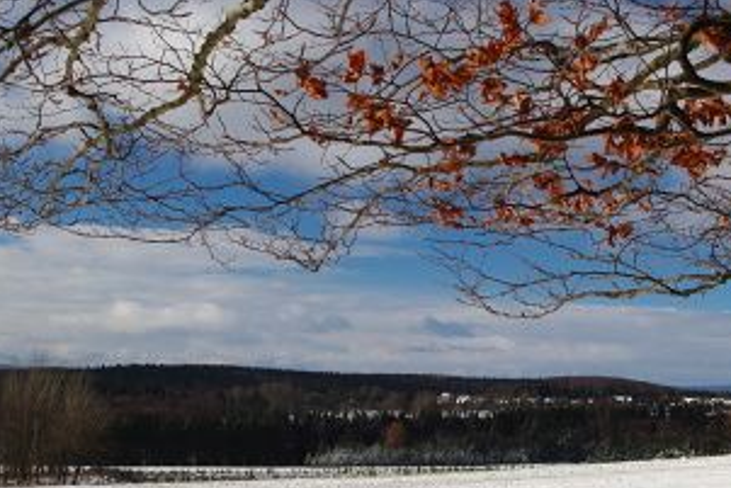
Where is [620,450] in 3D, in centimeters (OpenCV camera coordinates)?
(1777, 1438, 6878)

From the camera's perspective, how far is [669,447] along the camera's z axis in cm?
5283

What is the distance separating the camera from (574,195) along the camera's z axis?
10.8 feet

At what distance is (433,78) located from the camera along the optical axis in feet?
9.74

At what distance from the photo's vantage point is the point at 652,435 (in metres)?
72.1

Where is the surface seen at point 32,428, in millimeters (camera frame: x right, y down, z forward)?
(-19513, 11046, 62894)

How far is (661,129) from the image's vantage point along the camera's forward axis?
2.84 m

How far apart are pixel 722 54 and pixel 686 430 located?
217ft

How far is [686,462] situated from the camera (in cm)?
3010

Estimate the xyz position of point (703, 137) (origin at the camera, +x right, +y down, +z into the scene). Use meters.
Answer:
(0.93, -0.30, 2.73)

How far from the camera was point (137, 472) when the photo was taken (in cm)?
7155

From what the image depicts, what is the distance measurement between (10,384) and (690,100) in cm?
6793

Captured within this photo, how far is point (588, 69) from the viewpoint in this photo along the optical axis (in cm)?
309

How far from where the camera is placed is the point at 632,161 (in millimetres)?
3115
